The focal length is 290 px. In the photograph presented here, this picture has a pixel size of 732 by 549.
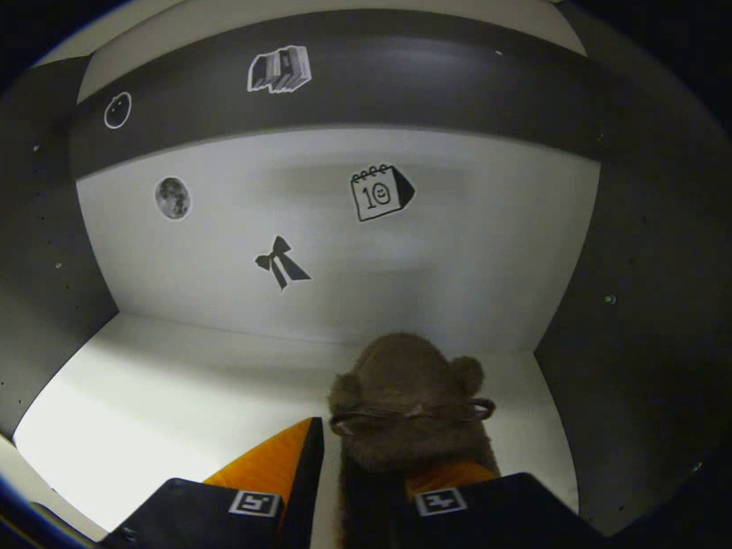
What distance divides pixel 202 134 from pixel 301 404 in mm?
243

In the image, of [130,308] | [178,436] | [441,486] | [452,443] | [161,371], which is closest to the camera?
[441,486]

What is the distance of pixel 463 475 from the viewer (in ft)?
0.23

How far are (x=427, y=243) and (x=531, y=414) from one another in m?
0.18

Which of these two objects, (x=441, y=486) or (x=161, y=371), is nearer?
(x=441, y=486)

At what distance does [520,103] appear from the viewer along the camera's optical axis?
137 mm

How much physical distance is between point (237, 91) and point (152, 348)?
281mm

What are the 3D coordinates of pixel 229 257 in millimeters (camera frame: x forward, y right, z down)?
(214, -111, -17)

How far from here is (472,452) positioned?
8.6cm

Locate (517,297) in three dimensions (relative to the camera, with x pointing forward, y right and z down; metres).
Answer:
(0.212, 0.125, 0.020)

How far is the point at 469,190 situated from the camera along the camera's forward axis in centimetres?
17.4

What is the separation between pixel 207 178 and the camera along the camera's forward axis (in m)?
0.18

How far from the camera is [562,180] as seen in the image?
0.524ft

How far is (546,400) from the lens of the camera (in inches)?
7.27

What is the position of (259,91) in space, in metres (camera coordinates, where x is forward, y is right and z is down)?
(0.146, -0.069, -0.143)

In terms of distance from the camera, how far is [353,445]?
0.10 metres

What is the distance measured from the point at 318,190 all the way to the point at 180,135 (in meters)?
0.13

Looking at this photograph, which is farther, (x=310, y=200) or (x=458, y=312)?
(x=458, y=312)

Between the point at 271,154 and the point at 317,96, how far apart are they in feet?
0.18

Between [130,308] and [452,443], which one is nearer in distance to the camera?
[452,443]

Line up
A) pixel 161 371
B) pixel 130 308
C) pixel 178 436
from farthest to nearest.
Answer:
pixel 130 308, pixel 161 371, pixel 178 436

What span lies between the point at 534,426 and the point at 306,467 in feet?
0.59

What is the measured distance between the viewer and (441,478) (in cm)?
7.1
